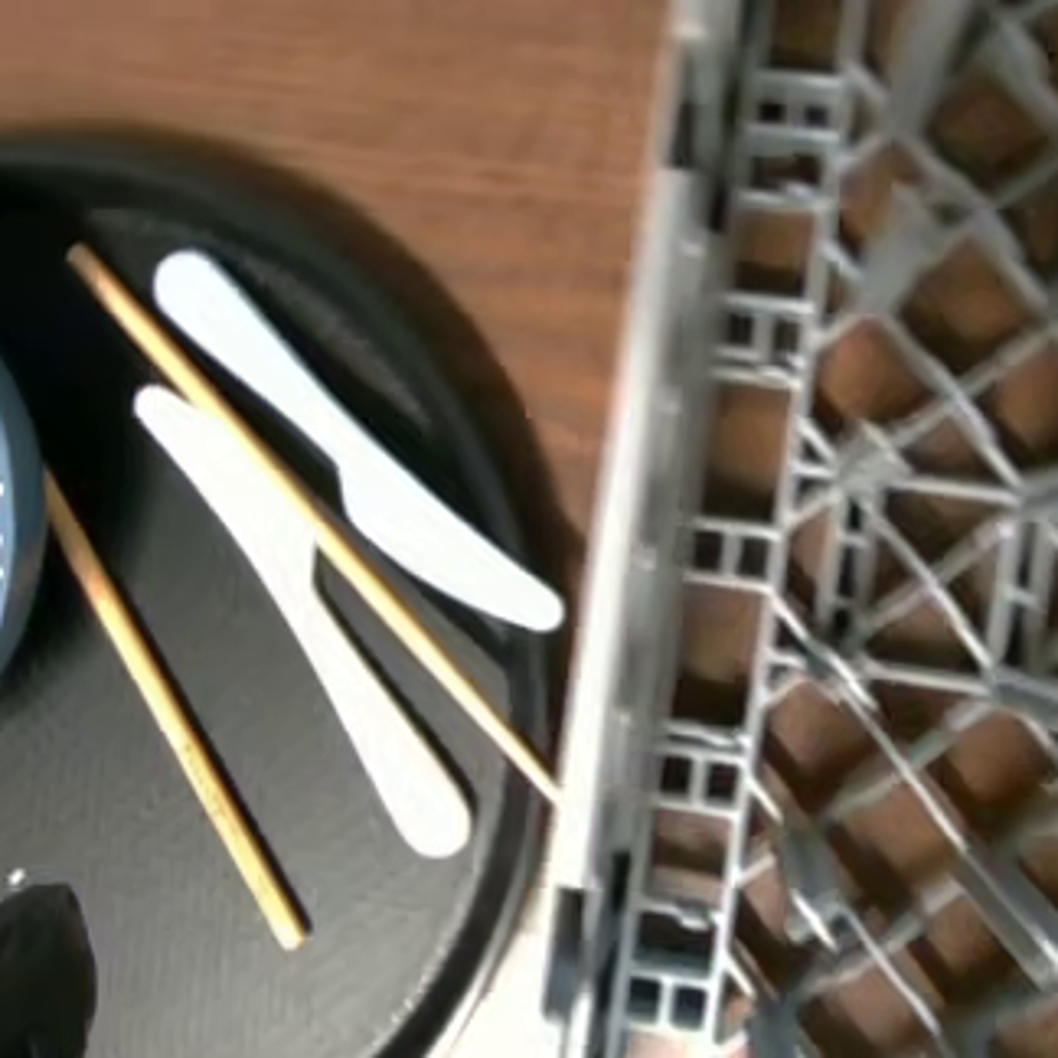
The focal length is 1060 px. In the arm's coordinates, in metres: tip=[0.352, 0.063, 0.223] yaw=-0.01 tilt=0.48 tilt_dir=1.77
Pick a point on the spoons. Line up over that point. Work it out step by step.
Spoons: at (357, 442)
Going straight down, the gripper lands at: (702, 730)
Gap right in the picture ≈ -0.103 m
Gap up in the picture ≈ 0.086 m
Picture right, in the arm's axes = (cos(yaw), sin(yaw)) = (cos(-0.01), sin(-0.01)) = (1.000, -0.010)
Picture up, in the arm's axes = (-sin(yaw), cos(yaw)) = (0.010, 1.000)
Move = gap right × picture right + gap up × picture up = -0.103 × (1.000, -0.010) + 0.086 × (0.010, 1.000) = (-0.102, 0.087) m
New position = tip + move = (0.352, 0.063) + (-0.102, 0.087) = (0.250, 0.150) m
Length of the move = √((-0.102)² + 0.087²) = 0.134 m
Lined up to begin with (within 0.02 m)? 0.134 ≥ 0.02, so no
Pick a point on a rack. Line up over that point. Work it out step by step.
Rack: at (1056, 592)
Going straight down, the gripper lands at: (702, 730)
Gap right in the picture ≈ 0.104 m
Gap up in the picture ≈ 0.041 m
Picture right, in the arm's axes = (cos(yaw), sin(yaw)) = (cos(-0.01), sin(-0.01)) = (1.000, -0.010)
Picture up, in the arm's axes = (-sin(yaw), cos(yaw)) = (0.010, 1.000)
Move = gap right × picture right + gap up × picture up = 0.104 × (1.000, -0.010) + 0.041 × (0.010, 1.000) = (0.104, 0.040) m
New position = tip + move = (0.352, 0.063) + (0.104, 0.040) = (0.456, 0.103) m
Length of the move = √(0.104² + 0.040²) = 0.111 m
Lined up to begin with (within 0.02 m)? 0.111 ≥ 0.02, so no
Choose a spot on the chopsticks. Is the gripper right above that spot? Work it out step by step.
Chopsticks: at (174, 720)
Going straight down, the gripper lands at: (702, 730)
Gap right in the picture ≈ -0.170 m
Gap up in the picture ≈ -0.001 m
Picture right, in the arm's axes = (cos(yaw), sin(yaw)) = (cos(-0.01), sin(-0.01)) = (1.000, -0.010)
Picture up, in the arm's axes = (-sin(yaw), cos(yaw)) = (0.010, 1.000)
Move = gap right × picture right + gap up × picture up = -0.170 × (1.000, -0.010) + (-0.001) × (0.010, 1.000) = (-0.170, 0.001) m
New position = tip + move = (0.352, 0.063) + (-0.170, 0.001) = (0.182, 0.064) m
Length of the move = √((-0.170)² + 0.001²) = 0.170 m
Lined up (within 0.02 m)? 0.170 ≥ 0.02, so no
